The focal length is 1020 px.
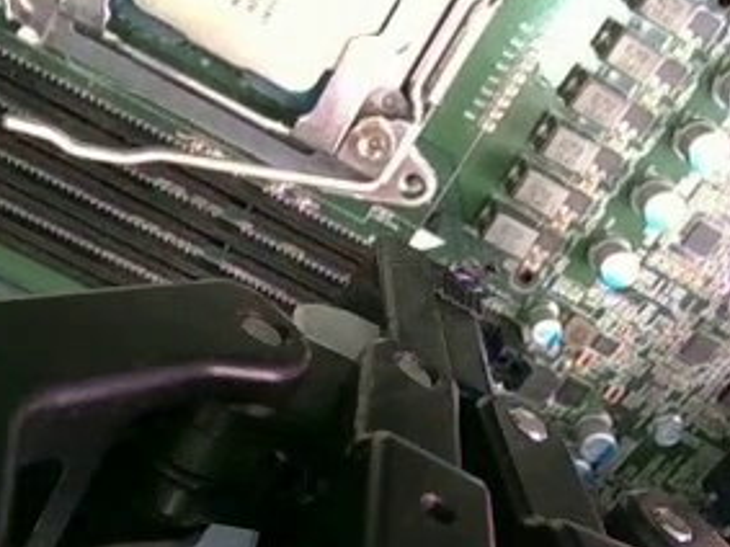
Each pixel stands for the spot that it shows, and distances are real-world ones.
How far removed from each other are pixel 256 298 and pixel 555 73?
0.109 meters

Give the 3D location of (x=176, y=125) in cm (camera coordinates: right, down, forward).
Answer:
(-3.8, -3.0, 20.7)

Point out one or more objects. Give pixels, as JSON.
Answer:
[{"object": "thin wire lever", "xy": [143, 156]}]

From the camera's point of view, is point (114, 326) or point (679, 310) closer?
point (114, 326)

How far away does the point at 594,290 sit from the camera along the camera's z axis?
223 mm

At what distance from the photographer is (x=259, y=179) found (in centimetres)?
21.2

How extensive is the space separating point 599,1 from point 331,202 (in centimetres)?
6.5

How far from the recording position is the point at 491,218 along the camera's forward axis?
0.210 m

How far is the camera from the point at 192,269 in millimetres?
219

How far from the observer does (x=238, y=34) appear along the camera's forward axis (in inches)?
7.56

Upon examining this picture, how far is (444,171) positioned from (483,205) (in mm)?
11

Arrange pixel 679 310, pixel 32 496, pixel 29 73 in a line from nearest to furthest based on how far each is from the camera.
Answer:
pixel 32 496 → pixel 29 73 → pixel 679 310

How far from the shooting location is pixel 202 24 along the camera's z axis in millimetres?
191

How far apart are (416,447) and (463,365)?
0.031 meters

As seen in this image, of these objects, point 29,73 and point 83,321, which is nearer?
point 83,321

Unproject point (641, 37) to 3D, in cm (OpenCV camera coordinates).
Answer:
(5.1, -4.4, 19.5)

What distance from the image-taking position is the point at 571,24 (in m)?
0.200

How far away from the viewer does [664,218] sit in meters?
0.207
